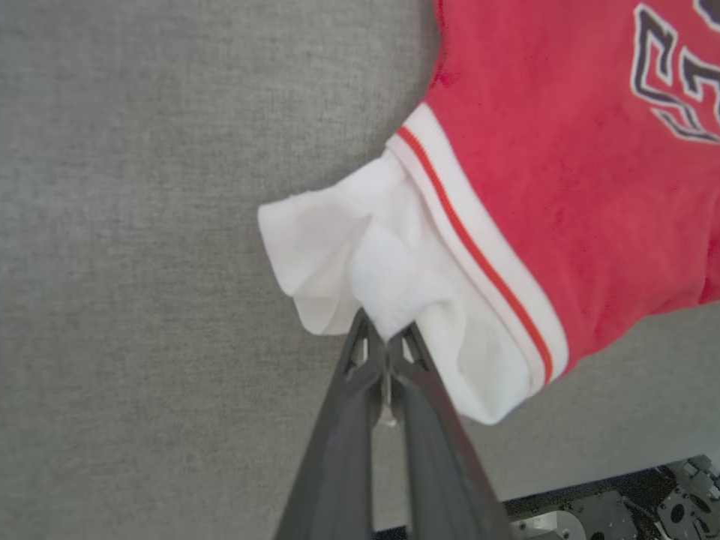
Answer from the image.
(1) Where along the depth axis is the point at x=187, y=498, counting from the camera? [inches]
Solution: Close to 5.3 inches.
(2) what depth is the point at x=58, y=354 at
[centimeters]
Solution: Its depth is about 12.1 centimeters.
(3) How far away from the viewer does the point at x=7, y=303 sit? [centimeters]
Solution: Roughly 11.6 centimeters.
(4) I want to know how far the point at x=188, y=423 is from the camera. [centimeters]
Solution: It's about 13.0 centimeters away.
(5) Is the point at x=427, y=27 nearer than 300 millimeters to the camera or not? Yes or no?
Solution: yes
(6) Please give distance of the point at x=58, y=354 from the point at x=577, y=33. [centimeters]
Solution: I get 21.4 centimeters.
